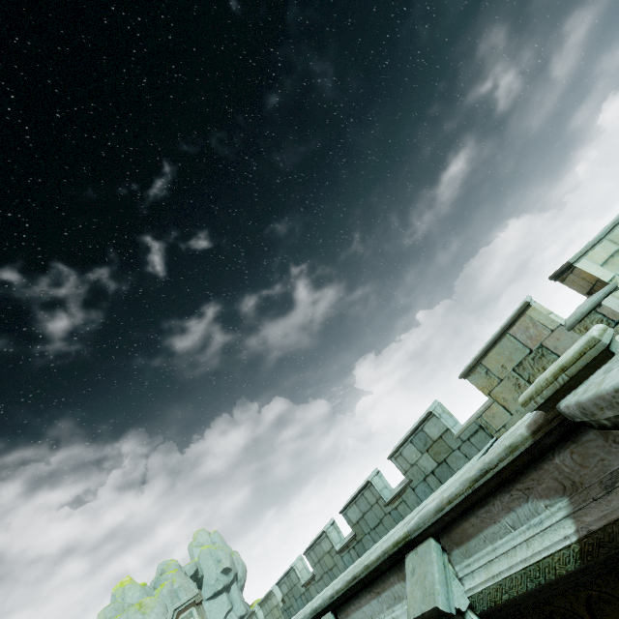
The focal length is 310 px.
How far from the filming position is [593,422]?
2.66 metres

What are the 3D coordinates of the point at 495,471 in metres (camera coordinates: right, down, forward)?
(2.19, 1.90, 3.63)

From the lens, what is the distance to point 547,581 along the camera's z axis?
330cm

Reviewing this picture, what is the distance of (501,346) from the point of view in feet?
22.5

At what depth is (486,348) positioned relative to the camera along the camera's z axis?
7035 millimetres

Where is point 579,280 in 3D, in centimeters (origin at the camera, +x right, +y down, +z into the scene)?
(554, -59, 635)

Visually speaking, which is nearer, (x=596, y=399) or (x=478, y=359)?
(x=596, y=399)

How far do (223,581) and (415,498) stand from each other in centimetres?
4436

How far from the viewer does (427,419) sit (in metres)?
8.30

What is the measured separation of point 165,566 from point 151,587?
2661mm

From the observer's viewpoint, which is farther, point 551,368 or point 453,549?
point 453,549

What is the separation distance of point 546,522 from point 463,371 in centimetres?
427

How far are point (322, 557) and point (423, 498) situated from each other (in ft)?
20.6

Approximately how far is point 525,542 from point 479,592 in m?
0.98

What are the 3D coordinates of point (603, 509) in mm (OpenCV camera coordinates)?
(2836, 1930, 2990)

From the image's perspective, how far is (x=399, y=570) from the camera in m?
4.97

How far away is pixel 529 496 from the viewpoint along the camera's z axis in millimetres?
3541

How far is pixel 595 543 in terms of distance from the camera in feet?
9.77

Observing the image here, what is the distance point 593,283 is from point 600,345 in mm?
4605

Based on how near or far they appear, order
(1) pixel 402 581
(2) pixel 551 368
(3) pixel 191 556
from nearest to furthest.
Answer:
(2) pixel 551 368, (1) pixel 402 581, (3) pixel 191 556

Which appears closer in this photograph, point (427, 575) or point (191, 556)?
point (427, 575)

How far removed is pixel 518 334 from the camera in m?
6.59

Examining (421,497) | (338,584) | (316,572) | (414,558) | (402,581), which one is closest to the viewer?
(414,558)
